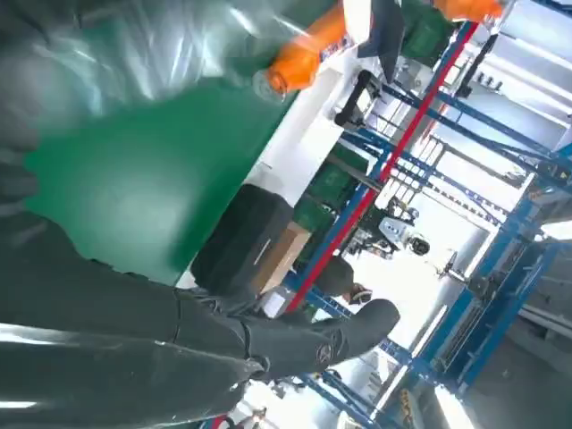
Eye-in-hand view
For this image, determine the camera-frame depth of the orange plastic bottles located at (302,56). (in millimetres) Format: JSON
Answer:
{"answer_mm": 651}
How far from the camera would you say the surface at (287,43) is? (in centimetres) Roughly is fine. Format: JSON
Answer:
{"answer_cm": 64}
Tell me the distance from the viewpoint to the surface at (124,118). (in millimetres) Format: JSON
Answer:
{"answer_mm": 429}
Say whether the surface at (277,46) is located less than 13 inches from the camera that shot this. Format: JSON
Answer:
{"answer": false}
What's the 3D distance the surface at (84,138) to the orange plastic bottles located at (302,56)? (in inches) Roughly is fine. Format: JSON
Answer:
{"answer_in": 15}
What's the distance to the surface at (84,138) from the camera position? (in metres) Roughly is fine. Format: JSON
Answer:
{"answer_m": 0.40}
